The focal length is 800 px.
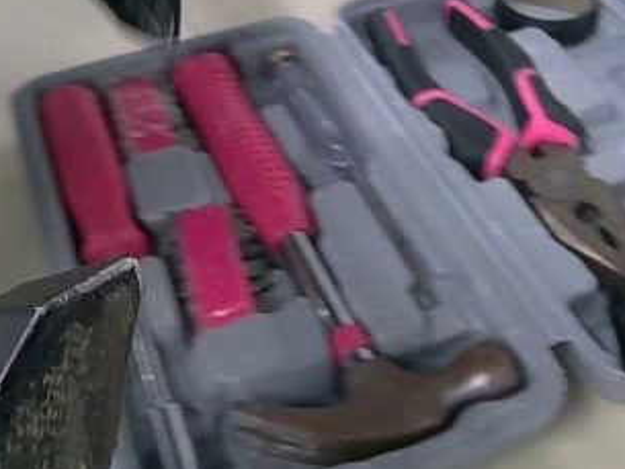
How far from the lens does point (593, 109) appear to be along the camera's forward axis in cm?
28.0

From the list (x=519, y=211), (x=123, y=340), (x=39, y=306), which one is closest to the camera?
(x=39, y=306)

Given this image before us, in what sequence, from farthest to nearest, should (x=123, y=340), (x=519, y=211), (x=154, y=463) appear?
(x=519, y=211), (x=154, y=463), (x=123, y=340)

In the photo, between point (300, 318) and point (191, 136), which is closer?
point (300, 318)

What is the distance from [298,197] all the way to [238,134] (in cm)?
3.5

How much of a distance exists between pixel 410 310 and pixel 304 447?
51 mm

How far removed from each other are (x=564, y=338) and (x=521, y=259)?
2.8 centimetres

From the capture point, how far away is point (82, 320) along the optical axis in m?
0.082

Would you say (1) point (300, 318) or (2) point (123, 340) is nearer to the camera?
(2) point (123, 340)

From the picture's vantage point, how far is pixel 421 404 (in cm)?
20.2

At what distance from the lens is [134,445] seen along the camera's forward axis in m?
0.205

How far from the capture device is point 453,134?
10.65 inches

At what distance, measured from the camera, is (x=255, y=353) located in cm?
21.6

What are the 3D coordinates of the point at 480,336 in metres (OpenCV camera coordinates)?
(0.047, 0.028, 0.223)

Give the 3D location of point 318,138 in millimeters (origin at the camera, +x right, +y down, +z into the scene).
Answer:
(2, -34, 282)

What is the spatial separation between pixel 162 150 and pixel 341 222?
2.66 inches

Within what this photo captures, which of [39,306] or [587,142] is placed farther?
[587,142]

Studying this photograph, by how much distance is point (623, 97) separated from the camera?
0.296 metres

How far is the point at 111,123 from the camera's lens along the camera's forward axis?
0.284m

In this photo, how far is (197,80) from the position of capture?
0.961ft

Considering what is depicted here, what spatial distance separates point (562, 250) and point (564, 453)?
5.8 centimetres

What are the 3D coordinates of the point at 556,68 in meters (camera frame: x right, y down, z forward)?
(0.091, -0.062, 0.297)

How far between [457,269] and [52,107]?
15.0 centimetres
